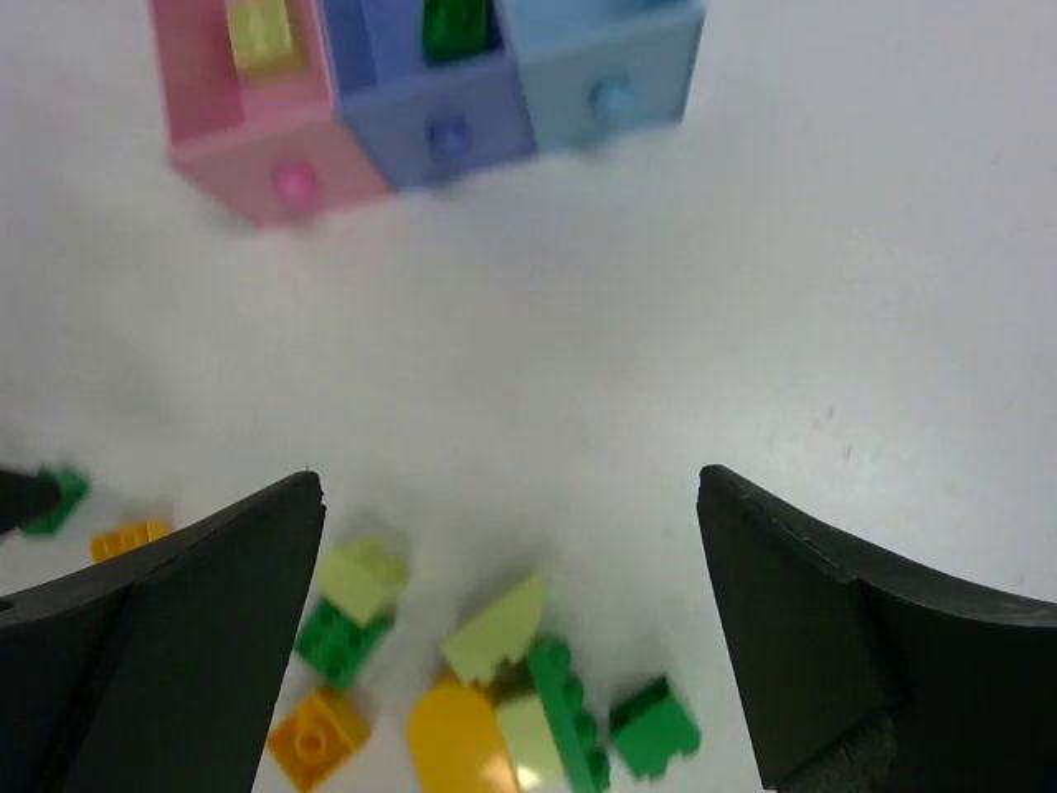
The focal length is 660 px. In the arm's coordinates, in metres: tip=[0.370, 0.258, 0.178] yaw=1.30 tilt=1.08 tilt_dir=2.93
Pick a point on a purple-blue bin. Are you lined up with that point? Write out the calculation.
Purple-blue bin: pixel (431, 124)
Where the gripper would land if it went straight down: (561, 510)
Offset right in the picture ~ -0.048 m
Offset up in the picture ~ 0.161 m
Picture right, in the arm's axes = (cos(yaw), sin(yaw)) = (cos(1.30), sin(1.30)) = (0.267, 0.964)
Picture up, in the arm's axes = (-sin(yaw), cos(yaw)) = (-0.964, 0.267)
Move = offset right * picture right + offset up * picture up = -0.048 * (0.267, 0.964) + 0.161 * (-0.964, 0.267) = (-0.168, -0.003) m
Target = tip + move = (0.370, 0.258) + (-0.168, -0.003) = (0.202, 0.255) m
Length of the move = sqrt((-0.168)**2 + (-0.003)**2) = 0.168 m
Lined up (within 0.02 m)? 0.168 >= 0.02, so no
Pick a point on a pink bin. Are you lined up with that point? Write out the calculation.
Pink bin: pixel (270, 149)
Where the gripper would land if it went straight down: (561, 510)
Offset right in the picture ~ -0.112 m
Offset up in the picture ~ 0.146 m
Picture right, in the arm's axes = (cos(yaw), sin(yaw)) = (cos(1.30), sin(1.30)) = (0.267, 0.964)
Picture up, in the arm's axes = (-sin(yaw), cos(yaw)) = (-0.964, 0.267)
Move = offset right * picture right + offset up * picture up = -0.112 * (0.267, 0.964) + 0.146 * (-0.964, 0.267) = (-0.171, -0.069) m
Target = tip + move = (0.370, 0.258) + (-0.171, -0.069) = (0.199, 0.189) m
Length of the move = sqrt((-0.171)**2 + (-0.069)**2) = 0.184 m
Lined up (within 0.02 m)? 0.184 >= 0.02, so no
